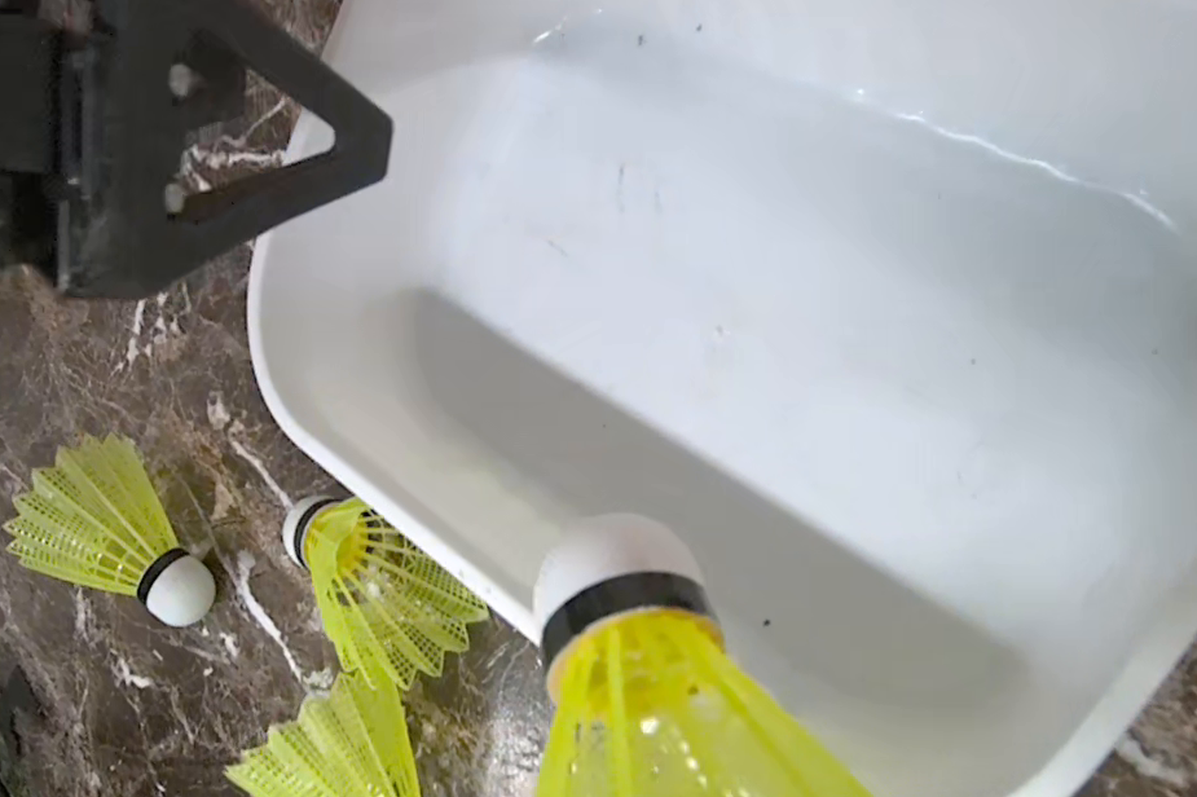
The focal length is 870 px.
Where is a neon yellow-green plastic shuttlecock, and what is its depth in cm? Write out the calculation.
Pixel: (394, 603)
Opposite edges: (286, 523), (443, 663)
Span in pixels = √((443 - 286)² + (663 - 523)²) = 210 px
Actual span ≈ 7.3 cm
Distance = focal length · actual span / span in pixels = 870 · 7.3 / 210 = 30.2 cm
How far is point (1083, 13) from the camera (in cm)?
16.1
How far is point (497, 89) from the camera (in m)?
0.293
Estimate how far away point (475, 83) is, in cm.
28.8
